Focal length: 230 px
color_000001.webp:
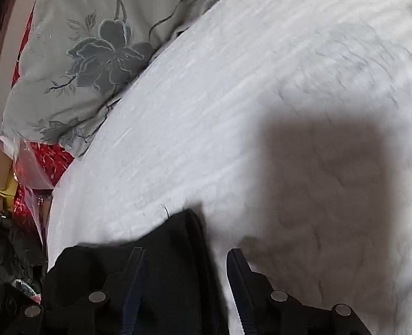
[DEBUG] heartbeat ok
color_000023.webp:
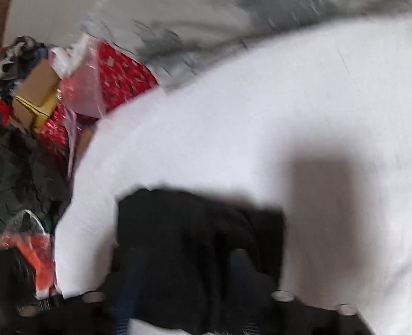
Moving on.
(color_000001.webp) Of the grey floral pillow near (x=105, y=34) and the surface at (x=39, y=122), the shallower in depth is the grey floral pillow near (x=105, y=34).
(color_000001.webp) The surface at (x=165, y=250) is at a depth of 17.2 centimetres.
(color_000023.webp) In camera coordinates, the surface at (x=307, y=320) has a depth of 6.0 centimetres.
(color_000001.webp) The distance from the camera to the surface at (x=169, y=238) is 17.4 centimetres.
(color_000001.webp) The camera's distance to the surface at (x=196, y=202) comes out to 17.8 centimetres.
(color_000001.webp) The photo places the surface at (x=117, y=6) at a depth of 25.1 centimetres.
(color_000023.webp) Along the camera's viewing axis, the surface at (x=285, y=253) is 17.4 centimetres out.
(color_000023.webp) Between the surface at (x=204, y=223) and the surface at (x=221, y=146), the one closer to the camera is the surface at (x=204, y=223).
